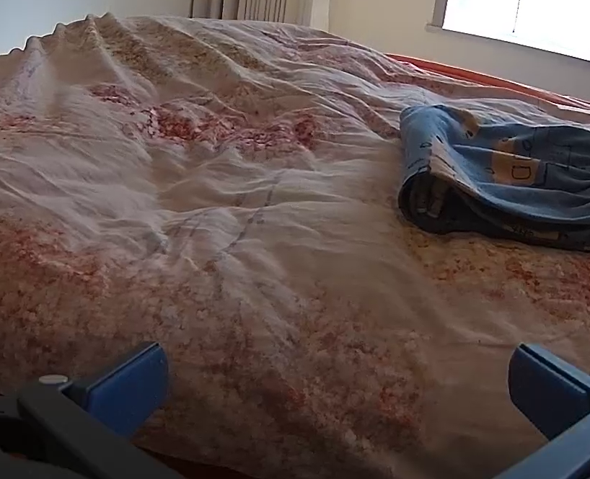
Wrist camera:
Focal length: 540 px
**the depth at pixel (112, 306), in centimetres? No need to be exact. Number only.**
26

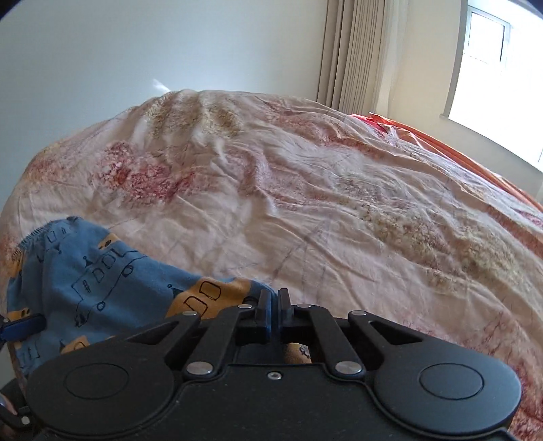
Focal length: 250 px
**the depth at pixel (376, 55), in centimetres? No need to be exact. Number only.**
182

